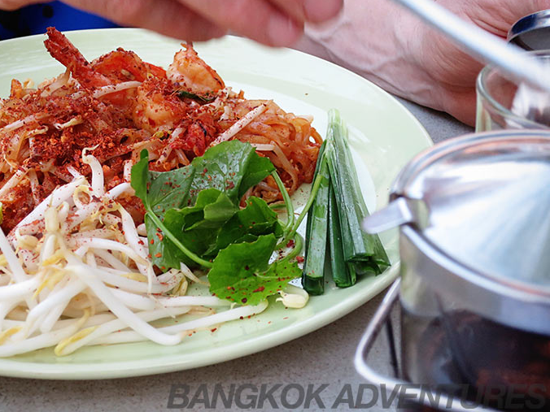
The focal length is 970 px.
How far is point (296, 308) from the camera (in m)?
0.372
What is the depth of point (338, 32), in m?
0.608
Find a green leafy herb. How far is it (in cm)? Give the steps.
Location: (218, 222)
Opposite edges: (143, 150), (285, 285)
Apparent size = √((285 - 143)² + (285 - 150)²) = 196 px
Real size ≈ 7.9 cm
Depth = focal length × real size / apparent size = 970 × 7.9 / 196 = 39.1 cm
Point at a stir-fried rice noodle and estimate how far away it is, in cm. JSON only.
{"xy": [111, 129], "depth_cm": 48.3}
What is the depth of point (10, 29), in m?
0.642
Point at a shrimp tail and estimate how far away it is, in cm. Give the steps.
Location: (73, 60)
Opposite edges: (46, 33), (102, 86)
Apparent size = √((102 - 46)² + (86 - 33)²) = 77 px
Real size ≈ 3.9 cm
Depth = focal length × real size / apparent size = 970 × 3.9 / 77 = 49.1 cm
